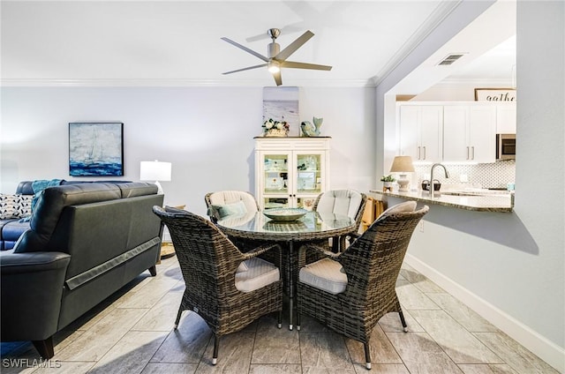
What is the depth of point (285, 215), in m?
2.061
